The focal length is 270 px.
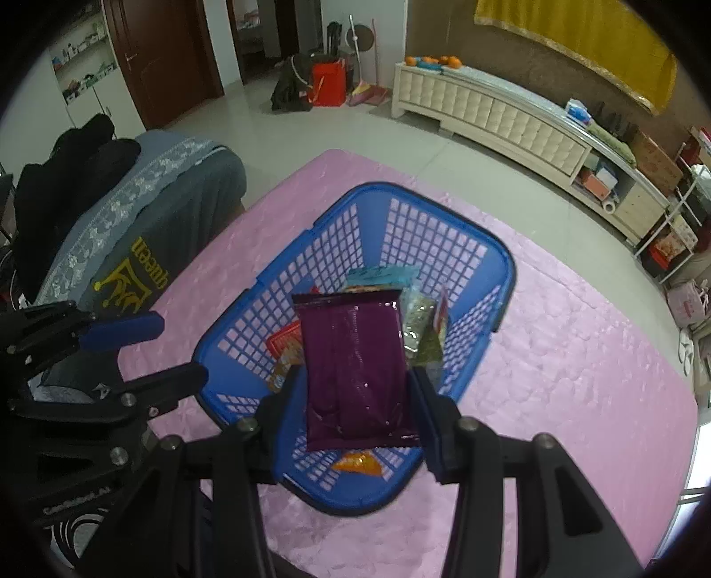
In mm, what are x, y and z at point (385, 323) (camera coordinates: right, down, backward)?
(14, 10, -129)

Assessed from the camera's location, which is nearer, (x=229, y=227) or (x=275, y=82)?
(x=229, y=227)

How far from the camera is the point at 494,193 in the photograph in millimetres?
1092

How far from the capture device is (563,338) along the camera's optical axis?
31.5cm

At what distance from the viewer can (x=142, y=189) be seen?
496 millimetres

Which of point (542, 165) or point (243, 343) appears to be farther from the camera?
point (542, 165)

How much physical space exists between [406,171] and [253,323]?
116.4 cm

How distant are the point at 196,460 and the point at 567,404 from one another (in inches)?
16.07

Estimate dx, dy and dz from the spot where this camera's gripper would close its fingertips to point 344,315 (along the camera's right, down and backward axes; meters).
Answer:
(-0.007, -0.030, -0.002)

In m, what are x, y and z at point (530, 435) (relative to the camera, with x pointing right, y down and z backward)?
(0.218, 0.166, -0.259)

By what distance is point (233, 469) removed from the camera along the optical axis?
5.7 cm

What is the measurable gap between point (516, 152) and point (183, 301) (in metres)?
1.597

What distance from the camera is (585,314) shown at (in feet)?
1.086

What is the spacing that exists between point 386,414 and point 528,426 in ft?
0.894

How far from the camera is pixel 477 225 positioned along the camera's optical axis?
0.779ft

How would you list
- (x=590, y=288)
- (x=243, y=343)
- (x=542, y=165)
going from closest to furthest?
(x=243, y=343), (x=590, y=288), (x=542, y=165)

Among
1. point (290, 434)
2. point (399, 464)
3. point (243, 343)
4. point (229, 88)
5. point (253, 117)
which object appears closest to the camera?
point (290, 434)

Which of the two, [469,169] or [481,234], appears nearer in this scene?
[481,234]

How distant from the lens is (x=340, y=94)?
1447 mm

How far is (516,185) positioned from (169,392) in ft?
4.955

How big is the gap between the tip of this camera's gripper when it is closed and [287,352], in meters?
0.149

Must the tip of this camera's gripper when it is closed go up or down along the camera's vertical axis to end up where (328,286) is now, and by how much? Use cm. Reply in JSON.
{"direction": "up", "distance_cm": 5.4}

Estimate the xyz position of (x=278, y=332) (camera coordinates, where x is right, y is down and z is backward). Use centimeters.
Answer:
(-7.4, 2.9, -24.9)

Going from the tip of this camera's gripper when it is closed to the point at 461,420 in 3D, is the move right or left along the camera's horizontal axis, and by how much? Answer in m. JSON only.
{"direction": "right", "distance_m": 0.033}

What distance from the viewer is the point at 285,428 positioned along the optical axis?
8.0 cm

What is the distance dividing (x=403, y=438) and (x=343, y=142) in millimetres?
1487

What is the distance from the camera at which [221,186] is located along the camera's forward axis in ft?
1.943
